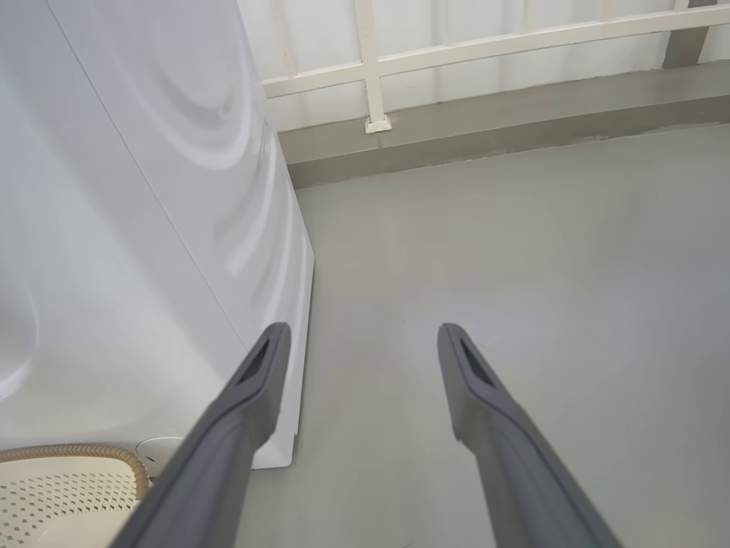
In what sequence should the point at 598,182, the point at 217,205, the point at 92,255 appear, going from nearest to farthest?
the point at 92,255 → the point at 217,205 → the point at 598,182

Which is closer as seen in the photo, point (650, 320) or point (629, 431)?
point (629, 431)

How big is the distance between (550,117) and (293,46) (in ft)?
2.411

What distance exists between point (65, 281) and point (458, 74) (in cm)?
125.8

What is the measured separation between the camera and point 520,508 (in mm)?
59

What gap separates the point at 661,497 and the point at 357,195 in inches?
34.46

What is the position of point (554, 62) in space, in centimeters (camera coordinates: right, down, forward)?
(58.1, -64.7, 120.4)

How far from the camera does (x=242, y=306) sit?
389mm

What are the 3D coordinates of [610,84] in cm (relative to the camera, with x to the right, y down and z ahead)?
(72.4, -55.9, 115.5)

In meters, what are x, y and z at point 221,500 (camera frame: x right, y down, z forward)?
(-0.024, 0.038, 0.058)

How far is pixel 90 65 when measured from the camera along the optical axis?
21.9 centimetres

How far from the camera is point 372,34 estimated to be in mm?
1012

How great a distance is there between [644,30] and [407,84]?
0.638 m

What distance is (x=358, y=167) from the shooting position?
1.100 metres

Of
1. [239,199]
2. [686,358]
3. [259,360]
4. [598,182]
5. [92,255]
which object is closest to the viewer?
[259,360]

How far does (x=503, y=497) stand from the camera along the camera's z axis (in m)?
0.064

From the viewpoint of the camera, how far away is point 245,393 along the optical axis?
3.11 inches

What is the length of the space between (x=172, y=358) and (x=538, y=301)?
58.3cm

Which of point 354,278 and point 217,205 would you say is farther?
point 354,278

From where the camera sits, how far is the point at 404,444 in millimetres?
496

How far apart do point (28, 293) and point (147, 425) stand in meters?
0.192

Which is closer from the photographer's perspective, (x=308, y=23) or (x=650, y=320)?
(x=650, y=320)

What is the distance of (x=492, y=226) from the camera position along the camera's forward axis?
33.11 inches
